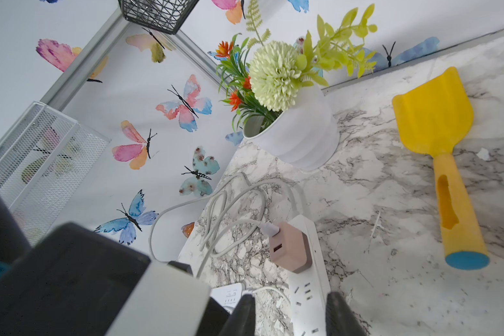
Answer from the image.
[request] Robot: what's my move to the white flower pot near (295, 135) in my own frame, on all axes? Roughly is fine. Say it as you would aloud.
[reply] Twelve millimetres to the right, eleven millimetres up, two hundred twenty-five millimetres forward.
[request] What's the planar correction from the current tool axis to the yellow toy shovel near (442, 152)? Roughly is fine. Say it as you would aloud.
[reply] One hundred fifty-eight millimetres to the right, sixteen millimetres up.
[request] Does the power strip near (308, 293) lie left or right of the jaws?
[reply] Right.
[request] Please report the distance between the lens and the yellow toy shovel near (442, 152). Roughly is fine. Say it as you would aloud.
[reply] Two hundred nineteen millimetres.
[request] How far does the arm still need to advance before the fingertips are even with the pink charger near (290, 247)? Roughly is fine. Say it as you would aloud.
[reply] One hundred fourteen millimetres.
